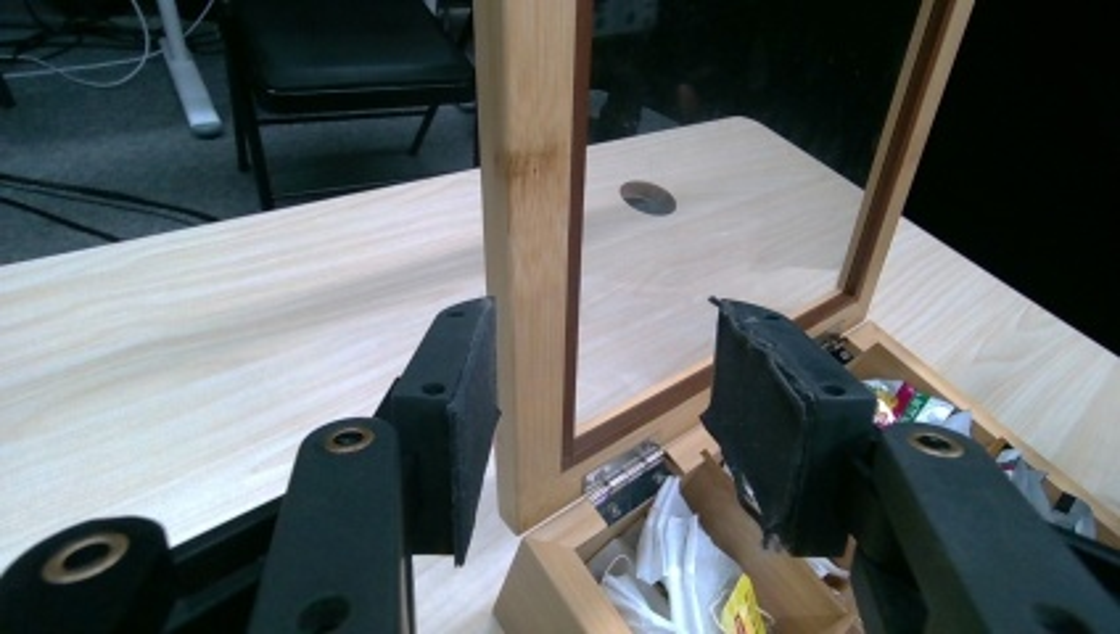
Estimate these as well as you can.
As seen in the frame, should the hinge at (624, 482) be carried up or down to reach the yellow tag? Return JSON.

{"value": "down"}

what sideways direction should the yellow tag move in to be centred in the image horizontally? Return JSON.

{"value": "left"}

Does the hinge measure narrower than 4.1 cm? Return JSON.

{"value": true}

